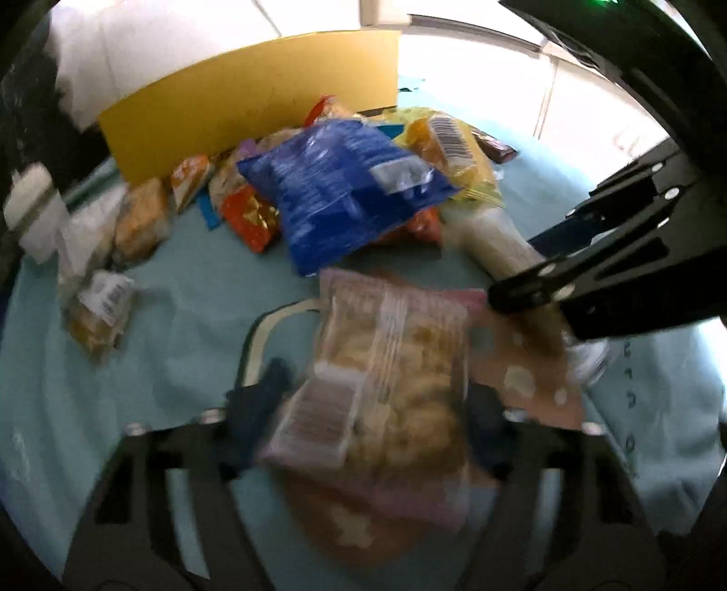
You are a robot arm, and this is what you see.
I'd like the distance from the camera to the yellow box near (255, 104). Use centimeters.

roughly 21.5 cm

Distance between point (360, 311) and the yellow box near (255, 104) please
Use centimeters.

roughly 24.1 cm

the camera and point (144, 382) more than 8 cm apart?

yes

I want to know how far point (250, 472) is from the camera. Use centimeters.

roughly 9.1 cm

